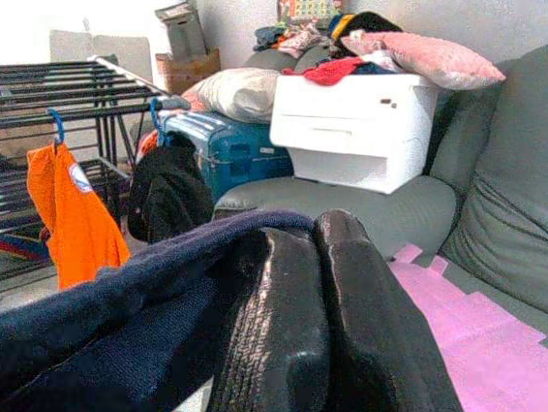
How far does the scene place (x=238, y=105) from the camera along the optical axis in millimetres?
1139

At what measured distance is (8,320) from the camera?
7.9 centimetres

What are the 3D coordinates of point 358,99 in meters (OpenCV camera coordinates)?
(0.196, -0.247, 0.911)

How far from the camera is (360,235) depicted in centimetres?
8.5

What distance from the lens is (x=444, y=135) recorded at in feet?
3.450

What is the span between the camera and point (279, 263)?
2.77 inches

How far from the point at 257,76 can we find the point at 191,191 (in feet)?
1.578

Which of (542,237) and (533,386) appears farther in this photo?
(542,237)

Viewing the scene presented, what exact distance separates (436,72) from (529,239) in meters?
0.415

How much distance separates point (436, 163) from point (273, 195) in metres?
0.472

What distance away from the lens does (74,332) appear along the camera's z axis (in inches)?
3.38

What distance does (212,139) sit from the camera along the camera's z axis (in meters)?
1.060

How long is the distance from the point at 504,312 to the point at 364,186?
407 mm

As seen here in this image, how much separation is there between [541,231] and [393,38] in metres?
0.553

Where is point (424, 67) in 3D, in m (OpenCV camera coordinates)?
(0.335, -0.308, 0.871)

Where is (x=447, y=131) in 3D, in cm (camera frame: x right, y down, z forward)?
(46.4, -19.9, 104.2)

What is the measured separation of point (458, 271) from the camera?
0.895 m

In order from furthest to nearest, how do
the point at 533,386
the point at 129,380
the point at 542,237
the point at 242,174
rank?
the point at 242,174
the point at 542,237
the point at 533,386
the point at 129,380

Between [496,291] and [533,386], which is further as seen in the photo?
[496,291]

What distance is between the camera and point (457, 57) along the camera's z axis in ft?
2.796

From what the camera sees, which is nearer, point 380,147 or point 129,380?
point 129,380

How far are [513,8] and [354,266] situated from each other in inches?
48.25

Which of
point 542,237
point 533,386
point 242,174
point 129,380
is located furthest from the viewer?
point 242,174
